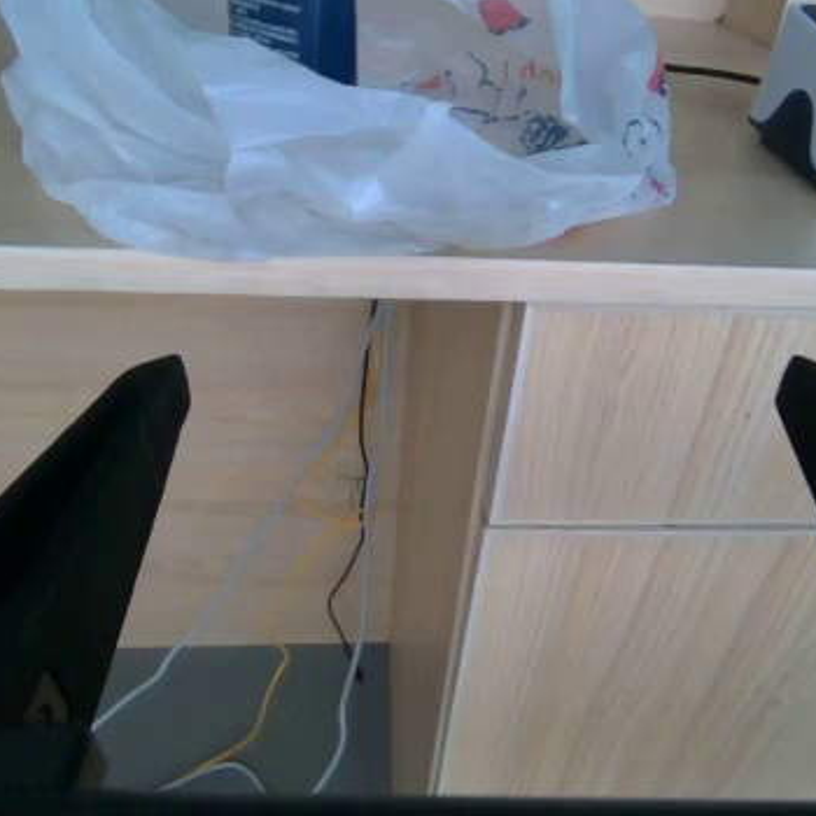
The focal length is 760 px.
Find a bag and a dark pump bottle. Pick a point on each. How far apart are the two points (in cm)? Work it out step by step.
Bag: at (353, 194), depth ≈ 21.4 cm
Dark pump bottle: at (290, 10), depth ≈ 30.2 cm
Offset across the image ≈ 10.6 cm
Depth offset = 30.2 − 21.4 = 8.8 cm
Total distance = √(offset across the image² + depth offset²) = √(10.6² + 8.8²) = 13.8 cm
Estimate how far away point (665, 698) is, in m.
0.48
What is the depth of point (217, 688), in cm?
110.1
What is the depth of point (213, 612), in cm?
111.5
